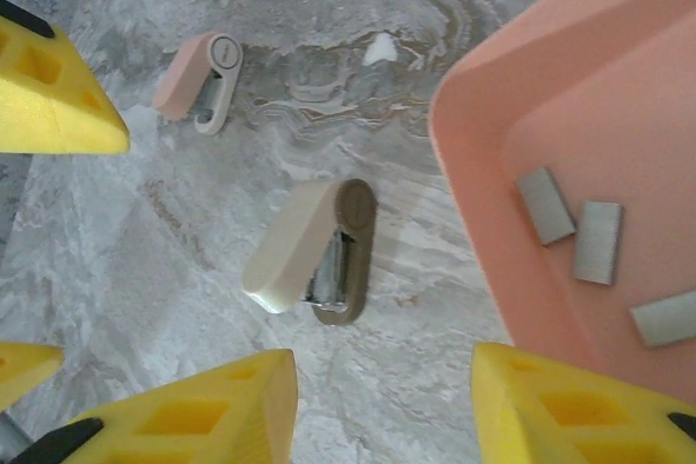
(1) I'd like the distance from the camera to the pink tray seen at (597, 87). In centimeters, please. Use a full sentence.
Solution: The estimated depth of the pink tray from the camera is 16.4 cm.
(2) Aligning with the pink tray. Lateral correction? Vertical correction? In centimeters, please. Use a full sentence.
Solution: For the TCP to aim directly at the pink tray, the required in-plane correction is 7.8 cm right and 3.6 cm up.
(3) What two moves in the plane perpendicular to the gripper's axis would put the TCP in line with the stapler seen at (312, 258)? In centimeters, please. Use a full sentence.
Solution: The alignment correction needed for the stapler seen at (312, 258) in the end effector's frame is 2.7 cm left and 3.0 cm down.
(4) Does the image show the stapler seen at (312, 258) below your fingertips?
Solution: No.
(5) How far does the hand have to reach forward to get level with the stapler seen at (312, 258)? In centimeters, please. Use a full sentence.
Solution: The axial distance from the jaws to the stapler seen at (312, 258) is 8.6 cm.
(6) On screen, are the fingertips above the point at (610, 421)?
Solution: Yes.
